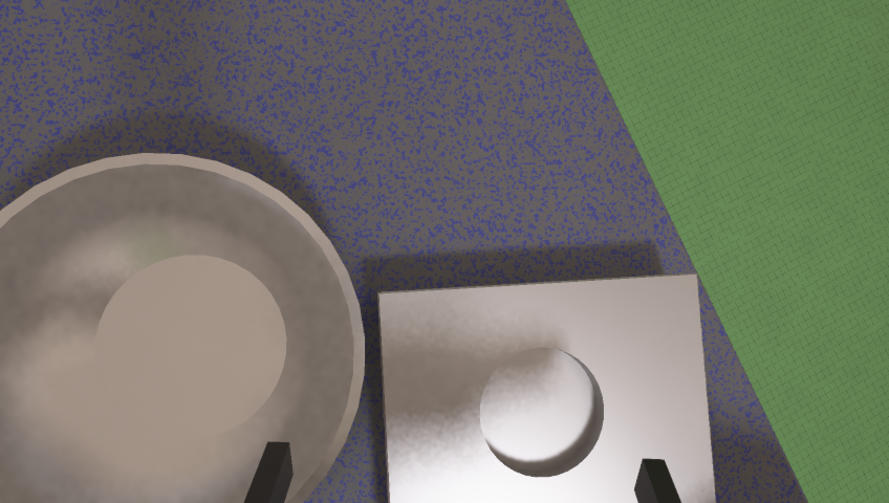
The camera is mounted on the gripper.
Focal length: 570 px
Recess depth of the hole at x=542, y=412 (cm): 0.7
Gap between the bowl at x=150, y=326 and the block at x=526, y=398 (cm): 0.8
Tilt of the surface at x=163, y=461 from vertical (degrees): 56
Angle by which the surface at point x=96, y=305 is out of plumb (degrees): 57
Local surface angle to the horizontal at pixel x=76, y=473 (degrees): 55
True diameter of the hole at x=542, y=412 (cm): 3.9
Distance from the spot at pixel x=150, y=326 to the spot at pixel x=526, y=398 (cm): 12.0
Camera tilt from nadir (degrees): 8
